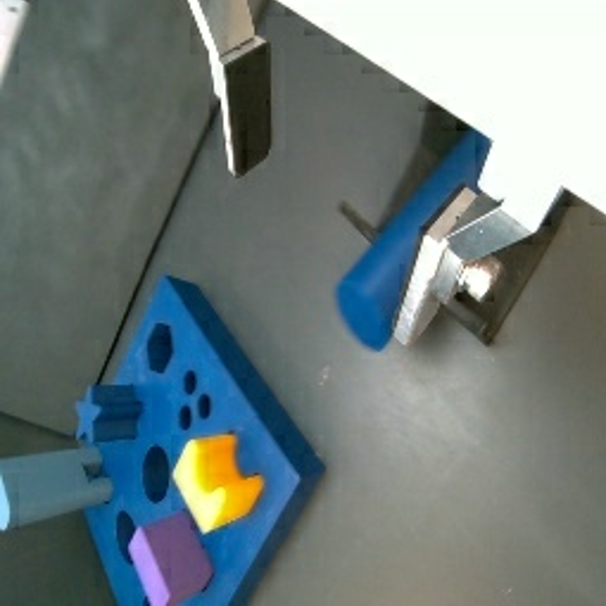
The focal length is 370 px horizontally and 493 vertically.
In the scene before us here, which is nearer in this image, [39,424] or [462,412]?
[462,412]

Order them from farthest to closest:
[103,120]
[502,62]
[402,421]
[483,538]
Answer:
[103,120]
[402,421]
[483,538]
[502,62]

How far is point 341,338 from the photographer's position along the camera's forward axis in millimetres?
350

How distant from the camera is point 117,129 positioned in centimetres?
44.2

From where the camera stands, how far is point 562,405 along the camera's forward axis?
0.861 ft

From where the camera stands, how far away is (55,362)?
0.50m

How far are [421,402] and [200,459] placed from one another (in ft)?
0.60

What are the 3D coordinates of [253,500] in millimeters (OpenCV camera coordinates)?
(-42, 124, 310)

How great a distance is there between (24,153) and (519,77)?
527mm

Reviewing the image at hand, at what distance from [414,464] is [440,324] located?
0.09 meters

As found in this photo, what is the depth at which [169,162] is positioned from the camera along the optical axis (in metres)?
0.46

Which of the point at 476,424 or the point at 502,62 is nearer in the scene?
the point at 502,62

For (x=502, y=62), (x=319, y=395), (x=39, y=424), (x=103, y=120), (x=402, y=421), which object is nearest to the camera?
(x=502, y=62)

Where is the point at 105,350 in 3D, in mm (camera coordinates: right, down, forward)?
(-273, 49, 508)

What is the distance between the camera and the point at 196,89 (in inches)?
17.67

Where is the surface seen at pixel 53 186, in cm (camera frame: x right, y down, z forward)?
(-30.3, -10.6, 44.4)

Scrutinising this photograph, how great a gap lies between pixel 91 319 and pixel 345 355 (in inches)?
14.03

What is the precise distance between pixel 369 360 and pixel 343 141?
16.6 cm

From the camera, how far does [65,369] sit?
0.50 m

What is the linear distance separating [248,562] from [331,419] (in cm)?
11.6

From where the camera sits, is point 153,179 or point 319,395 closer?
point 319,395

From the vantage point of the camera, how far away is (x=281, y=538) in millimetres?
340

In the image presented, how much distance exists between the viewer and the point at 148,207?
473 millimetres
